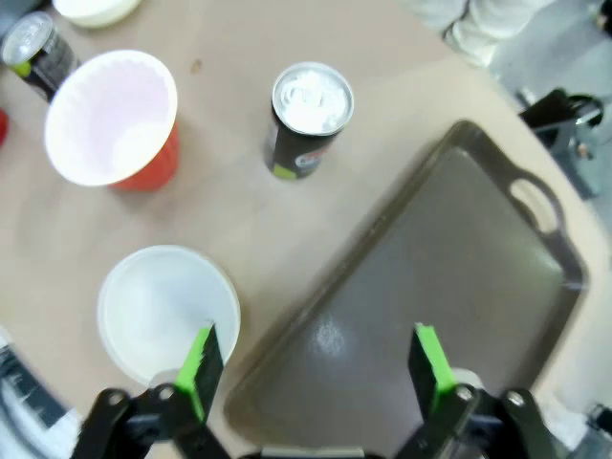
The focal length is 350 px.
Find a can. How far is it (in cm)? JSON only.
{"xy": [313, 102], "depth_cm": 20.3}
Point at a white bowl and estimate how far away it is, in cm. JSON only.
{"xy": [164, 292], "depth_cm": 28.9}
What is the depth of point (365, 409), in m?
0.31
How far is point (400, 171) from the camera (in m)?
0.34
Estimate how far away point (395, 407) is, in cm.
31.6
